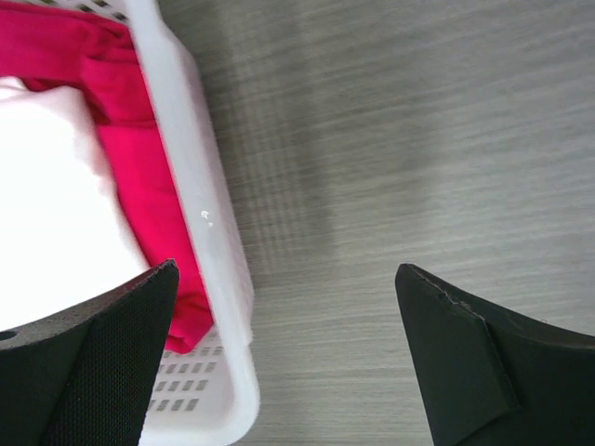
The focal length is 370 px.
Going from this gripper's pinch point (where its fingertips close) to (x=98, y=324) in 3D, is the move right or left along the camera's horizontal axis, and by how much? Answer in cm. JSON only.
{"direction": "left", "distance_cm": 4.4}

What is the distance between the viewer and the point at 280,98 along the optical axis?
0.804ft

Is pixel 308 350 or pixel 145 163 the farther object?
pixel 308 350

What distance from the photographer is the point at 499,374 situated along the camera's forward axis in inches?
3.04

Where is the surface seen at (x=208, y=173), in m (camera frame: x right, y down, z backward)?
(-0.040, -0.023, -0.162)

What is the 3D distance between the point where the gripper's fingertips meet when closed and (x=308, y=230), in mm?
118

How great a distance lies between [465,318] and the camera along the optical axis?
9.2 centimetres

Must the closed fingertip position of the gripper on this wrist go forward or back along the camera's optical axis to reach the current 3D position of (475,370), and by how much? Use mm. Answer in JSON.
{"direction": "back", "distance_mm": 62}

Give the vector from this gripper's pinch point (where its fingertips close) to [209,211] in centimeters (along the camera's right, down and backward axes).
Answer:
(-3.6, -2.4, -1.4)

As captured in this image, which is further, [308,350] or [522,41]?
[308,350]

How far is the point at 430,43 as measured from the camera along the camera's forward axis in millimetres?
216

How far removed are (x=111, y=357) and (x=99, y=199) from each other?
16.3 centimetres

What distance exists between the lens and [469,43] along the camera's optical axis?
211 millimetres

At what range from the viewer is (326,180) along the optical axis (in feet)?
0.829

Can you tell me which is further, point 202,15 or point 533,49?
point 202,15

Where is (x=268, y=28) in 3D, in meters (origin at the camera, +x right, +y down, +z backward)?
(-0.020, -0.128, -0.235)

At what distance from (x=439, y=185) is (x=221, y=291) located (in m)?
0.154

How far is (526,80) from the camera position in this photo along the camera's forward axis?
0.209 meters

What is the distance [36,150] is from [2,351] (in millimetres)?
202

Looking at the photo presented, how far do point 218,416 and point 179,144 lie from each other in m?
0.145

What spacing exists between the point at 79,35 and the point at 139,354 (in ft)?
0.591

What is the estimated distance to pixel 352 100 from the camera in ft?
0.771

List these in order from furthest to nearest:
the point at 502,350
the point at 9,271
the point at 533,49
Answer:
the point at 9,271 → the point at 533,49 → the point at 502,350

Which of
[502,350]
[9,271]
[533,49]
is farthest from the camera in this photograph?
[9,271]

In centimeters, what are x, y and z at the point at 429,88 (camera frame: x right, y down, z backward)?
(8.0, -8.4, -22.2)

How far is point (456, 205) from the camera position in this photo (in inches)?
9.32

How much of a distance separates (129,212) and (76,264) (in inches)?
2.02
